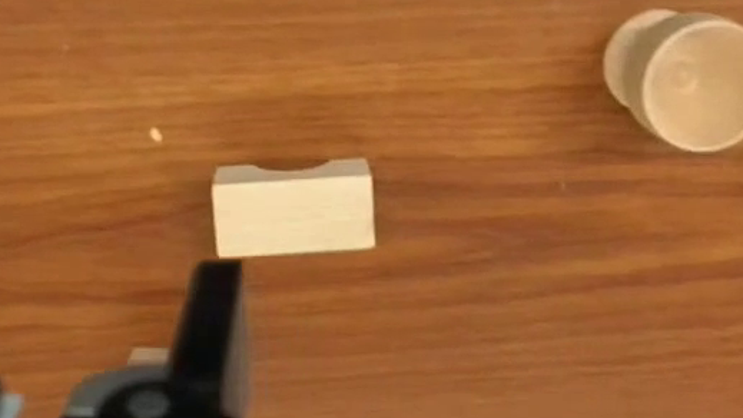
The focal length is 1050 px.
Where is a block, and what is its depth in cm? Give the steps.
Pixel: (289, 214)
Edge pixels: (214, 213), (373, 204)
Apparent span = √((373 − 214)² + (213 − 204)²) = 159 px
Actual span ≈ 5.9 cm
Depth = focal length × actual span ÷ apparent span = 1050 × 5.9 ÷ 159 = 39.0 cm
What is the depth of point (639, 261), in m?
0.43
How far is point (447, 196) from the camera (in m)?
0.42
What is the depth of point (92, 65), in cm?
40.4
